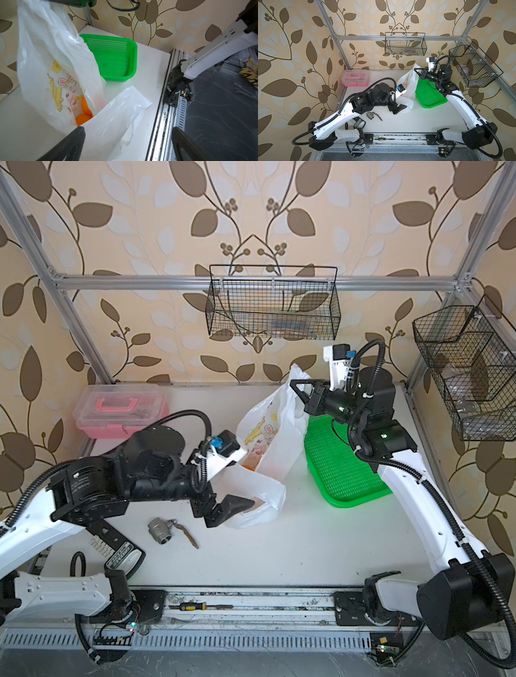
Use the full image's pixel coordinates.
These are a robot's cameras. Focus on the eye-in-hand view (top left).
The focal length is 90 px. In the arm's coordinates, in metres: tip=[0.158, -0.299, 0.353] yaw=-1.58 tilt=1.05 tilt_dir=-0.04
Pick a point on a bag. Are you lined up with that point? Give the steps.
Bag: at (55, 55)
Going straight down, the gripper lands at: (124, 140)
Gap right in the picture ≈ -0.153 m
Gap up in the picture ≈ 0.137 m
Picture right, in the arm's axes = (cos(yaw), sin(yaw)) = (cos(-1.58), sin(-1.58)) = (-0.009, -1.000)
Picture up, in the arm's axes = (-sin(yaw), cos(yaw)) = (1.000, -0.009)
Move = gap right × picture right + gap up × picture up = -0.153 × (-0.009, -1.000) + 0.137 × (1.000, -0.009) = (0.138, 0.152) m
New position = tip + move = (0.158, -0.299) + (0.138, 0.152) = (0.296, -0.147) m
Length of the move = √(0.138² + 0.152²) = 0.205 m
Lined up (within 0.02 m)? 0.205 ≥ 0.02, so no
